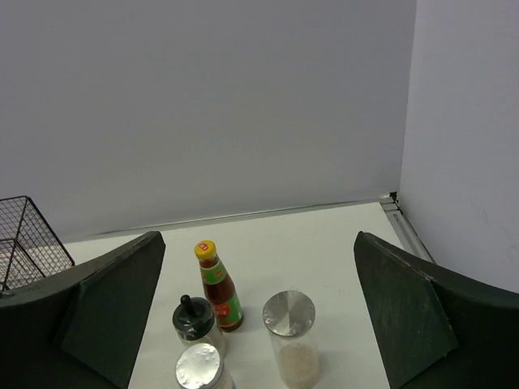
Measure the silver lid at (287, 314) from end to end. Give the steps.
Actual size ≈ 6.7 cm
Edges: (263, 314), (315, 314)
Size in the image = 315 - 263 = 52 px
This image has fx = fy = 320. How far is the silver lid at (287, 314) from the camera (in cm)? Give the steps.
Depth = focal length * actual size / size in the image = 320 * 6.7 / 52 = 41.2 cm
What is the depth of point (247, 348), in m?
0.54
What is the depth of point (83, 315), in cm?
8.5
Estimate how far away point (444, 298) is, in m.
0.07
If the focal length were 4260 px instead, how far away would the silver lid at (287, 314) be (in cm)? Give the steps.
Depth = focal length * actual size / size in the image = 4260 * 6.7 / 52 = 548.9 cm
